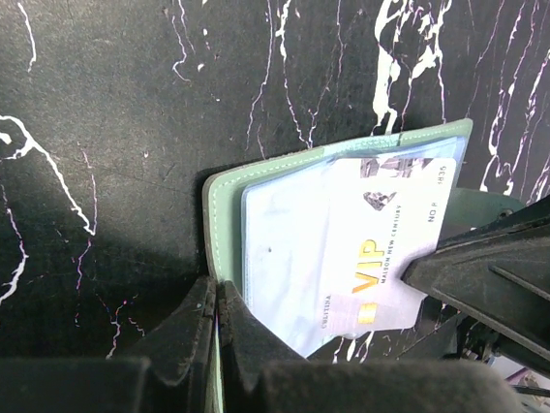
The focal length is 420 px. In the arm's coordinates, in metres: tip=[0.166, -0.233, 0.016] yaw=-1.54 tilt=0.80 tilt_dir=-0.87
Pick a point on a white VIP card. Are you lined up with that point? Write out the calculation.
White VIP card: pixel (390, 189)
Where the gripper would land if lowered straight down: (209, 283)
Offset right in the image ≈ 0.077 m
Offset up in the image ≈ 0.026 m
Image right, in the arm's axes = (cos(yaw), sin(yaw)) = (cos(-1.54), sin(-1.54)) = (0.031, -1.000)
Image up, in the arm's axes = (-sin(yaw), cos(yaw)) = (1.000, 0.031)
Move = offset right · image right + offset up · image up = 0.077 · (0.031, -1.000) + 0.026 · (1.000, 0.031) = (0.028, -0.076) m
New position = tip + move = (0.166, -0.233) + (0.028, -0.076) = (0.194, -0.309) m
Distance to move = √(0.028² + (-0.076)²) = 0.081 m
Lined up (within 0.02 m)? 0.081 ≥ 0.02, so no
